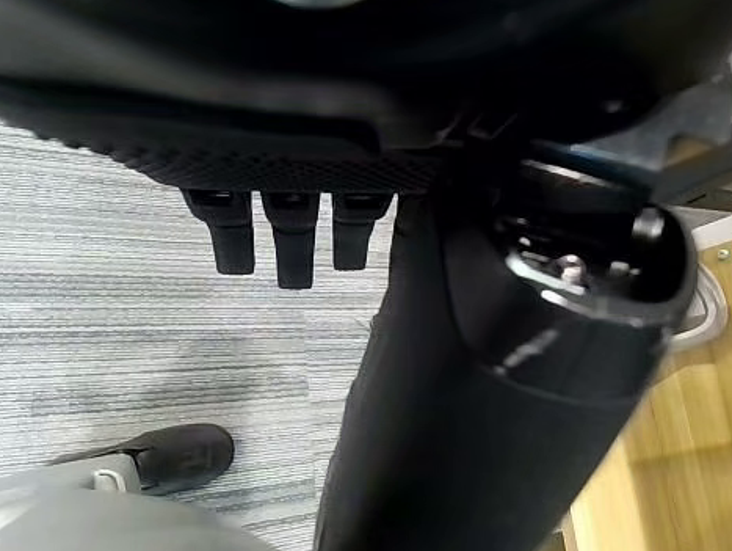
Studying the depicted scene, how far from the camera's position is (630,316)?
52mm

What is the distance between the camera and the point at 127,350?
0.528 m

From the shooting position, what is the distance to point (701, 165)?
30.1cm

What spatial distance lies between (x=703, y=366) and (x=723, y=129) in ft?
1.572

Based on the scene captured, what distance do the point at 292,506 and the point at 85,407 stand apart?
26.5 centimetres

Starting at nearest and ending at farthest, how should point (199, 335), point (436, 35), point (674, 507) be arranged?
point (436, 35)
point (674, 507)
point (199, 335)

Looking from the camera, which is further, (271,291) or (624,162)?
(271,291)

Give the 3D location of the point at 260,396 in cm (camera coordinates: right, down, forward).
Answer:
(-13.0, 15.0, 57.4)

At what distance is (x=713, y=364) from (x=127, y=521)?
19.81 inches

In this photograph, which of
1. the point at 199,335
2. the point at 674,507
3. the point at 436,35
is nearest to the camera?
the point at 436,35

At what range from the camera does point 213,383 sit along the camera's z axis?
0.556 meters

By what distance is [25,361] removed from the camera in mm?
490

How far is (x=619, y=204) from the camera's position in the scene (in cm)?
6.3

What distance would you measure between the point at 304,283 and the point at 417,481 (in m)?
0.142

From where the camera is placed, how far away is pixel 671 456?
422mm

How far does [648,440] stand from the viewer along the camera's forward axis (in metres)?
0.416

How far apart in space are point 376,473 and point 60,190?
1.975ft

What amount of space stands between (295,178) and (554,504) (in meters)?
0.062

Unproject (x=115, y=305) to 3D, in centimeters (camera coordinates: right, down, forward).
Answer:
(-29.1, 3.5, 53.2)

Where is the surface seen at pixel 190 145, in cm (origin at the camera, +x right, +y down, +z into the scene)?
(-2.6, -1.9, 6.8)

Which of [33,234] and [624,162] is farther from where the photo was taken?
[33,234]

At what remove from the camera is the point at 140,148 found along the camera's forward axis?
0.226ft

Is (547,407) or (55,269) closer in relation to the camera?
(547,407)
